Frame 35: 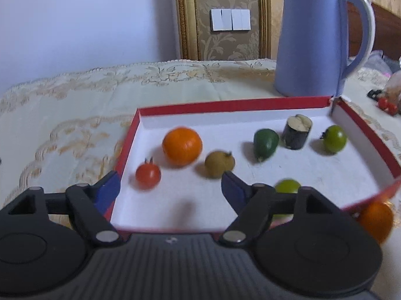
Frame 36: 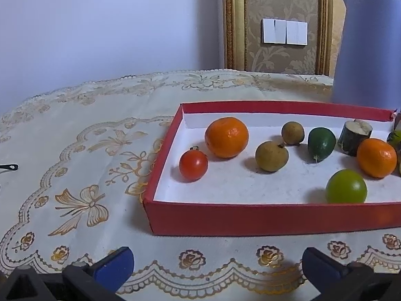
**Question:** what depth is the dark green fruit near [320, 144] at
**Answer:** 24.3 cm

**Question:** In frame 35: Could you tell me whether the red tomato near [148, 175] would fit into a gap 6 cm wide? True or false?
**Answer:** True

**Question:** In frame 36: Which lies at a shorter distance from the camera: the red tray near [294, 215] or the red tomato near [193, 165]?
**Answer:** The red tray

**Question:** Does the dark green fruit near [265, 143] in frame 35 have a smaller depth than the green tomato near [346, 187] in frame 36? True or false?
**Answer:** False

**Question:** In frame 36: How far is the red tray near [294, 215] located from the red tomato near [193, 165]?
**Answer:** 10.1 cm

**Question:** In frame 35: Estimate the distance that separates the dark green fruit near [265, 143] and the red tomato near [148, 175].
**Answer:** 13.0 cm

